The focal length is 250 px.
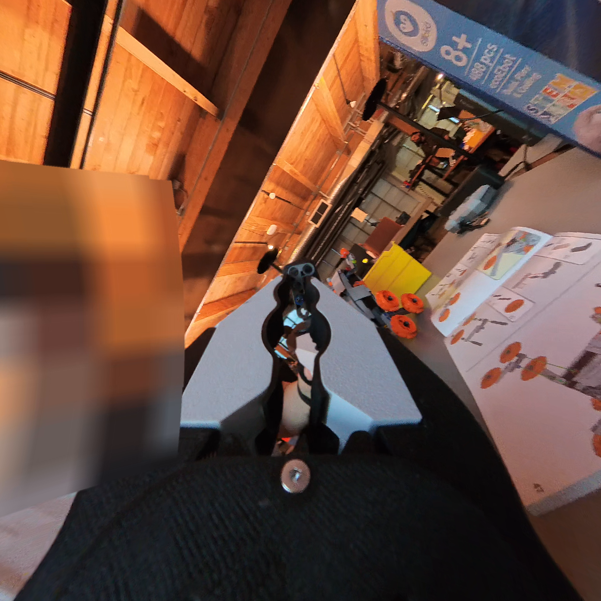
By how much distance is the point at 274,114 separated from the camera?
9.660ft

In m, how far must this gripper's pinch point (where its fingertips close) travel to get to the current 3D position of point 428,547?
0.126

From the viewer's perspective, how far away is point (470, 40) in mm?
166

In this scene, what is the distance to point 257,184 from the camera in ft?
9.810

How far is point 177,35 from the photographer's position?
228.3 centimetres

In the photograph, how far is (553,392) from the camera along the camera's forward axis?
125mm

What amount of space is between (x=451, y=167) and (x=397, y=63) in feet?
9.137

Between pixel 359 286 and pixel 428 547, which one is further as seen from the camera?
pixel 359 286

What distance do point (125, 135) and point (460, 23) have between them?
3241mm

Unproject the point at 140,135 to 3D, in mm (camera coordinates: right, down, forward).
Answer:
(-1627, -1678, 2567)

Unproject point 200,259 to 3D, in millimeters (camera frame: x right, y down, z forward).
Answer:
(-1366, -568, 3454)

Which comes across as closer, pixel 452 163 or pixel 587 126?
pixel 587 126

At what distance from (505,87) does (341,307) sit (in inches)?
8.63

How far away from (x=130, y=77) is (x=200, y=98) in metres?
0.597

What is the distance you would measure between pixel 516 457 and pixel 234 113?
141.92 inches

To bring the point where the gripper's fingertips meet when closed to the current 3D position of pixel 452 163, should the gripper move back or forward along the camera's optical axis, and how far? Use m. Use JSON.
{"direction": "forward", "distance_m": 3.611}

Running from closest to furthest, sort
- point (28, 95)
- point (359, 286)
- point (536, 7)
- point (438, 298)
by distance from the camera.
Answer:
point (536, 7)
point (438, 298)
point (359, 286)
point (28, 95)

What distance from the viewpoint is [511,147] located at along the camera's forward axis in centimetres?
295.2

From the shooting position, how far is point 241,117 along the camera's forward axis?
9.378 feet

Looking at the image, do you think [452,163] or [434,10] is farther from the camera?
[452,163]

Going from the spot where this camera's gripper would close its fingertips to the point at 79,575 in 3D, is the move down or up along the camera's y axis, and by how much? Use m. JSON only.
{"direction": "down", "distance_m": 0.055}

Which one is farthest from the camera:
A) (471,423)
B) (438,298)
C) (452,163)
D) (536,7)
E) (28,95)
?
(452,163)

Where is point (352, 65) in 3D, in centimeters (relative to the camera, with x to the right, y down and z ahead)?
(100.9, -457.5, 491.0)

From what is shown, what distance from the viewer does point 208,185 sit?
3.146m

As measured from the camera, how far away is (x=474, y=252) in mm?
366

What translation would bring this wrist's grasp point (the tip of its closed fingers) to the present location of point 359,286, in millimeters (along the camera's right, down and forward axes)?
(102, -11, 276)

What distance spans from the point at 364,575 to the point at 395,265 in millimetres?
533
